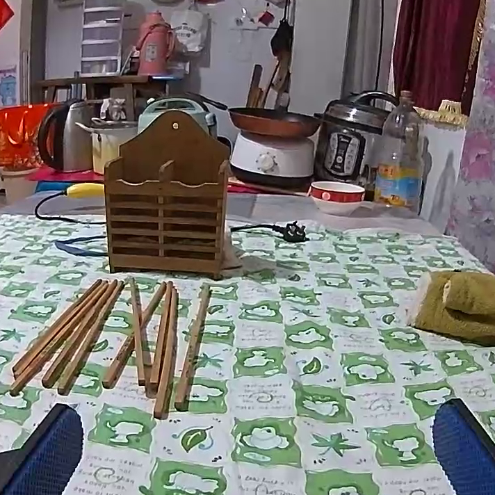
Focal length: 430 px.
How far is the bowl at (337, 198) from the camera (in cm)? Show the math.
Real span ≈ 11.5 cm
Edges: (311, 197), (363, 197)
Span in pixels = 363 − 311 = 52 px
Distance = focal length × real span / span in pixels = 430 × 11.5 / 52 = 95.1 cm
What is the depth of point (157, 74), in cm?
208.3
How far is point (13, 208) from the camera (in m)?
0.848
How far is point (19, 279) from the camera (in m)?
0.465
